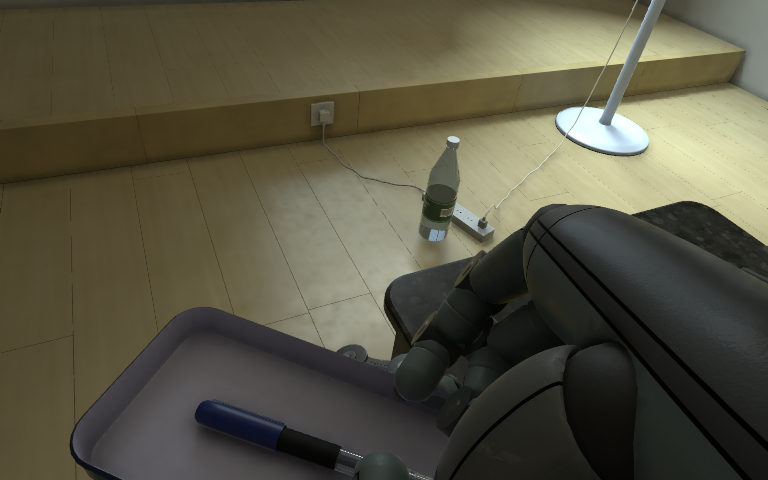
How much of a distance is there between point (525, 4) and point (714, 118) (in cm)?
114.8

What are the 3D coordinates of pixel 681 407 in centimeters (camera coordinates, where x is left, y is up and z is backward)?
(-4.0, -2.2, -6.7)

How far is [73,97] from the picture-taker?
151.3 centimetres

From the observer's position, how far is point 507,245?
158mm

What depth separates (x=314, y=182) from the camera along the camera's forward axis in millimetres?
1606

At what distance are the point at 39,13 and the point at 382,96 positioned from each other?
1409 mm

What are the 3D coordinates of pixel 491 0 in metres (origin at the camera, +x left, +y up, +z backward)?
(-0.594, 1.323, -2.754)

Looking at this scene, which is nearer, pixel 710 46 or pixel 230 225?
pixel 230 225

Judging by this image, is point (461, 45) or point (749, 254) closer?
point (749, 254)

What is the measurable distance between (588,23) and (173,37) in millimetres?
2046

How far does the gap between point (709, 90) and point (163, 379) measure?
3.041 m

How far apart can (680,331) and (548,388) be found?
0.073ft

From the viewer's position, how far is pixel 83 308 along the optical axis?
3.766ft

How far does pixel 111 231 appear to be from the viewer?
4.408ft

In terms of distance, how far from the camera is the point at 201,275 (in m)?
1.260

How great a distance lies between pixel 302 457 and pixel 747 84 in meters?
3.195

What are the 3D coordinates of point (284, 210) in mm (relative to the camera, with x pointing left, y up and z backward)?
(296, 88, -1486)

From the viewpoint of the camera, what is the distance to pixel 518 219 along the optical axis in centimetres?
157.4

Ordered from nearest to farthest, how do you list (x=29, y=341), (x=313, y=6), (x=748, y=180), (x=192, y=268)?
(x=29, y=341) < (x=192, y=268) < (x=748, y=180) < (x=313, y=6)

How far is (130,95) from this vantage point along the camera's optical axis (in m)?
1.558

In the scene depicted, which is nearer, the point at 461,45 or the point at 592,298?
the point at 592,298

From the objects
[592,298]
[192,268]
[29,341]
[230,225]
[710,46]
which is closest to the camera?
[592,298]

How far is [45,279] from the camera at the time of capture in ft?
3.933
